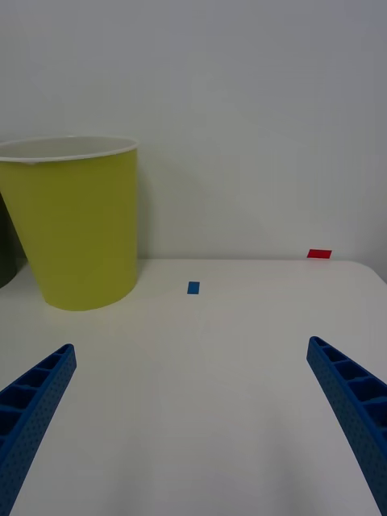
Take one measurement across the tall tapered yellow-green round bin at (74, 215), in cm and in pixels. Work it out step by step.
Real size ≈ 27.3 cm
Edge pixels: (68, 137), (68, 309)
Size in the image = 309 - 137 = 172 px
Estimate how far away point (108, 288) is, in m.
0.476
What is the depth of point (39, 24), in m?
0.448
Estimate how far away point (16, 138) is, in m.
0.534
